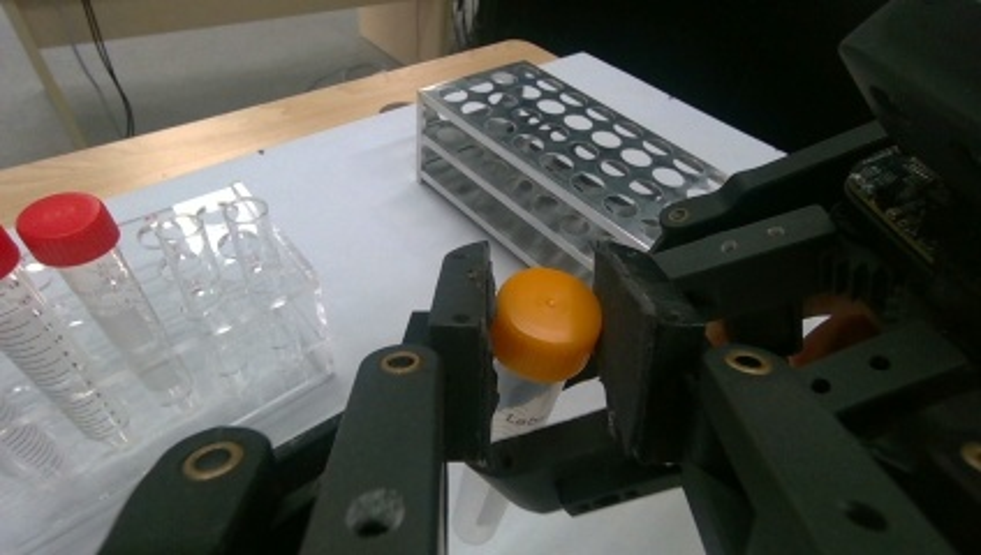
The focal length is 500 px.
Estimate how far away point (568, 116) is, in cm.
32.6
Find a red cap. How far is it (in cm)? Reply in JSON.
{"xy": [65, 225], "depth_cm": 13.7}
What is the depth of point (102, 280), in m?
0.15
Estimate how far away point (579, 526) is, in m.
0.22
